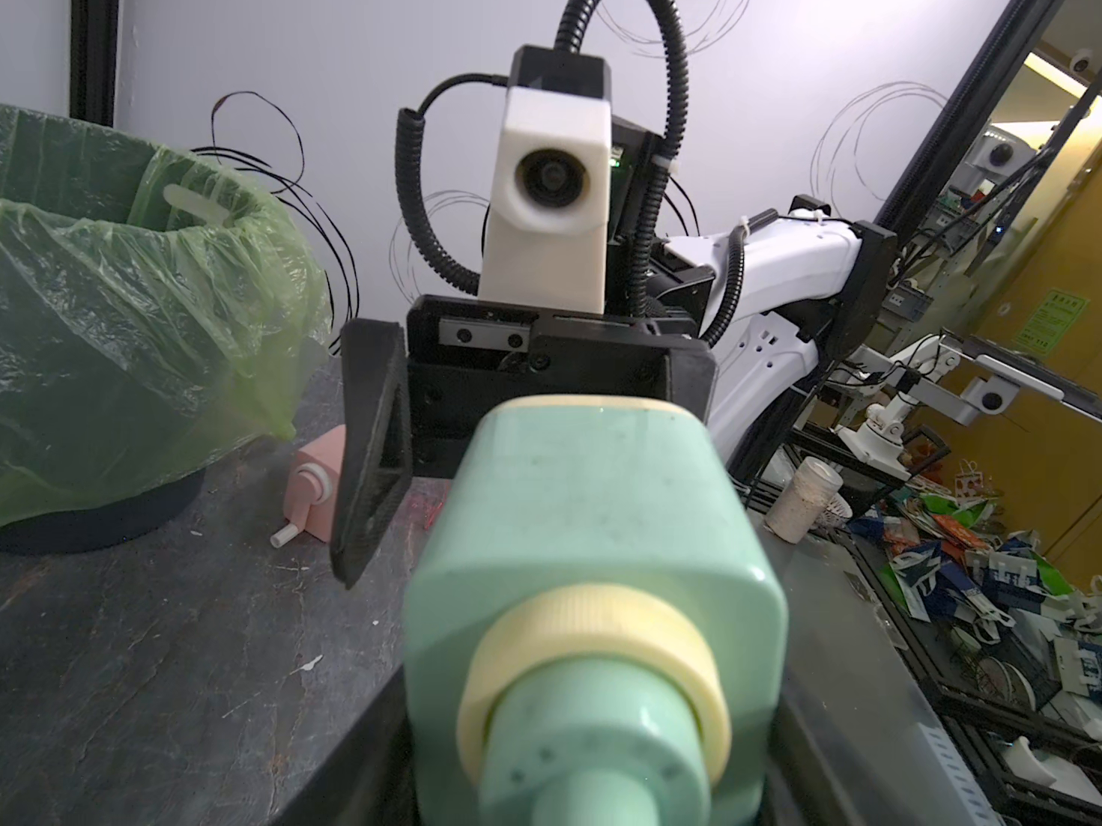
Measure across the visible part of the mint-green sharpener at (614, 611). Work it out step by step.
True size ≈ 4.8 cm
Opposite edges: (404, 611), (786, 611)
Size in the image = 786 - 404 = 382 px
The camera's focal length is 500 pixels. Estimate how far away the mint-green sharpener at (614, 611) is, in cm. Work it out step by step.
Depth = focal length · true size / size in the image = 500 · 4.8 / 382 = 6.3 cm
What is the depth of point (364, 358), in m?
0.167
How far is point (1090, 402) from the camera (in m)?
0.501
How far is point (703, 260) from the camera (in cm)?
36.5
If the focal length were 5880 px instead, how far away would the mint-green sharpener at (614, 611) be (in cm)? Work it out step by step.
Depth = focal length · true size / size in the image = 5880 · 4.8 / 382 = 73.9 cm
